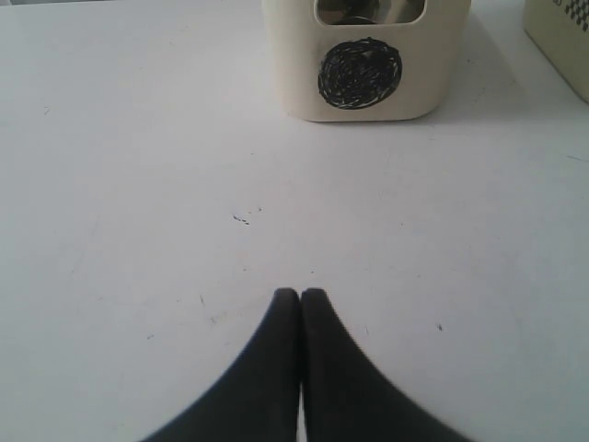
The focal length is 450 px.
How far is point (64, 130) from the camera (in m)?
0.42
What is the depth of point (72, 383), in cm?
23.7
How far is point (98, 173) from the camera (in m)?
0.37
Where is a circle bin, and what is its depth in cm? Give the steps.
Location: (351, 68)
Endpoints: (273, 60), (455, 60)
Span in pixels = 455 - 273 = 182 px
Real span: about 14.9 cm
Depth = focal length * real span / span in pixels = 450 * 14.9 / 182 = 36.8 cm
